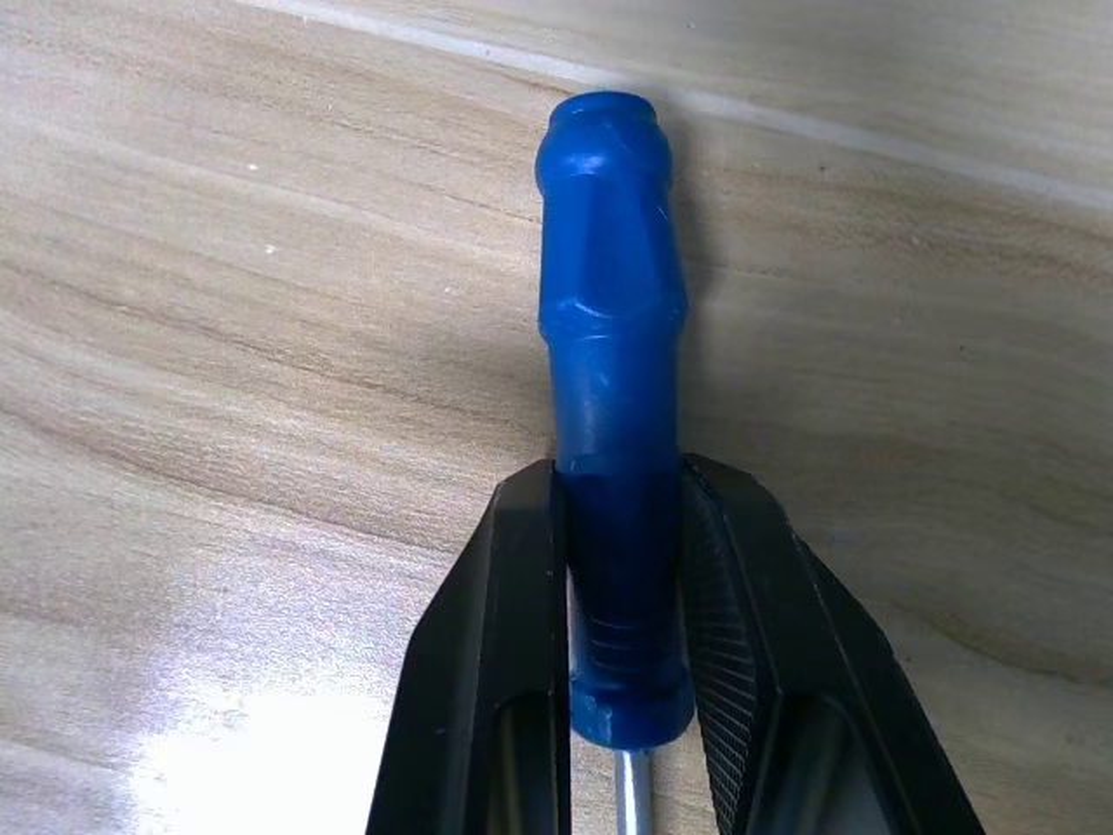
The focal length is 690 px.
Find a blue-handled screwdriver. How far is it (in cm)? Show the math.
Position in the image: (611, 347)
Edges: (607, 92), (623, 748)
Size in pixels = sqrt((623 - 607)**2 + (748 - 92)**2) = 656 px
True size ~ 8.8 cm
Depth = focal length * true size / size in pixels = 690 * 8.8 / 656 = 9.3 cm
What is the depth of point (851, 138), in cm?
11.0
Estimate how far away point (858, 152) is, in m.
0.110
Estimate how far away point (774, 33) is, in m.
0.111
